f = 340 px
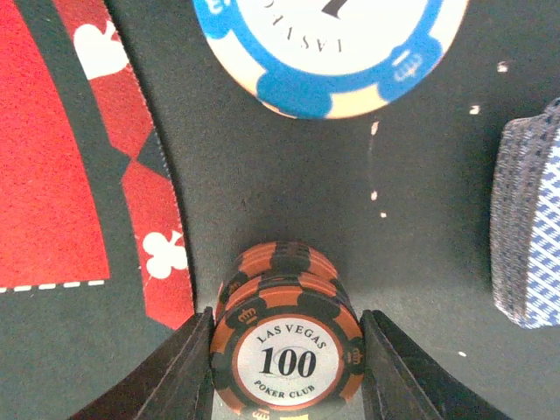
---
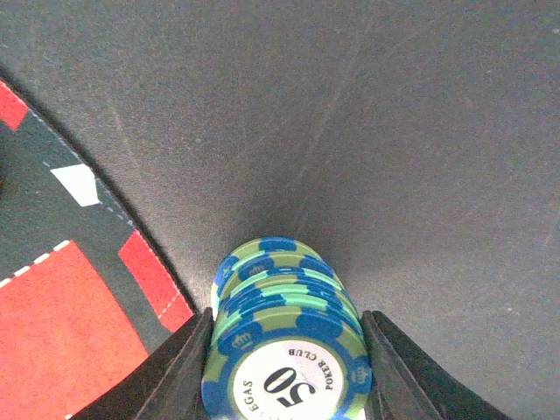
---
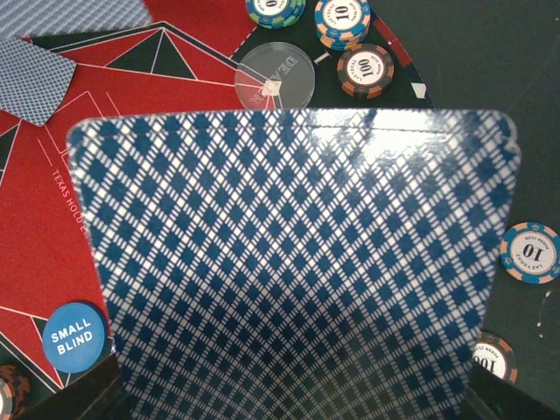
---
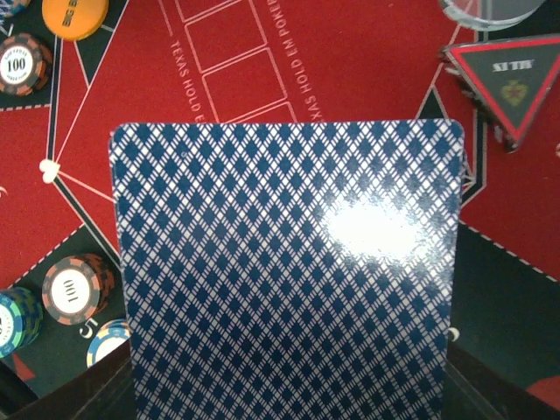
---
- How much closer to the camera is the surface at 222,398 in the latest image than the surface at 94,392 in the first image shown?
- 0.048 meters
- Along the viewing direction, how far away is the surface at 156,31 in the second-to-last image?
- 0.280 meters
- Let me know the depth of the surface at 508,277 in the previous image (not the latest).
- 0.223 meters
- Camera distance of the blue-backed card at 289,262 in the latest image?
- 0.062 meters
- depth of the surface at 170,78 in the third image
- 0.272 meters
